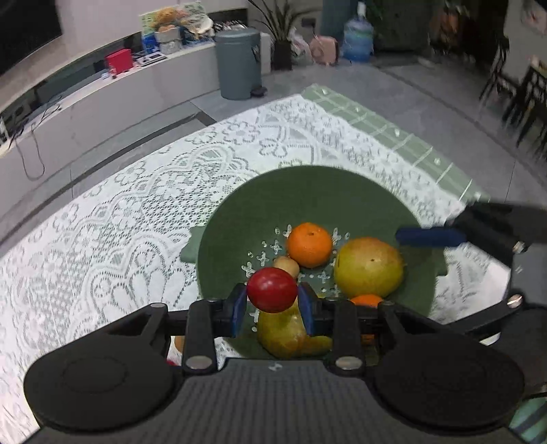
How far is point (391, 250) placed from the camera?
212mm

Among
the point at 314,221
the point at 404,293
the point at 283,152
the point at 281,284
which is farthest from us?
the point at 283,152

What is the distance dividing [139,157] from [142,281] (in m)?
1.000

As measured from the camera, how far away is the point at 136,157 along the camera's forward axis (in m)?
1.043

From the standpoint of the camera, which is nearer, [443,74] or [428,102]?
[428,102]

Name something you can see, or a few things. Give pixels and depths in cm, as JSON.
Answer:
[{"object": "small red fruit", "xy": [272, 289], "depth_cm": 14.8}, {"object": "green bowl", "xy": [239, 218], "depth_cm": 24.2}]

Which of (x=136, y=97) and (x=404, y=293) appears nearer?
(x=404, y=293)

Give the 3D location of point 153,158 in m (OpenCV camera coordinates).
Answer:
(-0.204, -0.117, 0.383)

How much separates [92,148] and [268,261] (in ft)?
4.538

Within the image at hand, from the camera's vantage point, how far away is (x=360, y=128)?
1.433ft

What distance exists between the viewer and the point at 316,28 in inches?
67.58

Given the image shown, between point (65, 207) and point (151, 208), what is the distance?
19.1cm

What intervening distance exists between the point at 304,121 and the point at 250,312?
356 millimetres

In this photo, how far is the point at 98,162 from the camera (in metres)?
1.038

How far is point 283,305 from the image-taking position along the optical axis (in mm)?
151

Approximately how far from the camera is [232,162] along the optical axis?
14.72 inches

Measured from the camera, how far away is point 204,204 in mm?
326

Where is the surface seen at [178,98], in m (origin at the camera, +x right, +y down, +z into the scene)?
(-0.560, -0.759, 1.277)
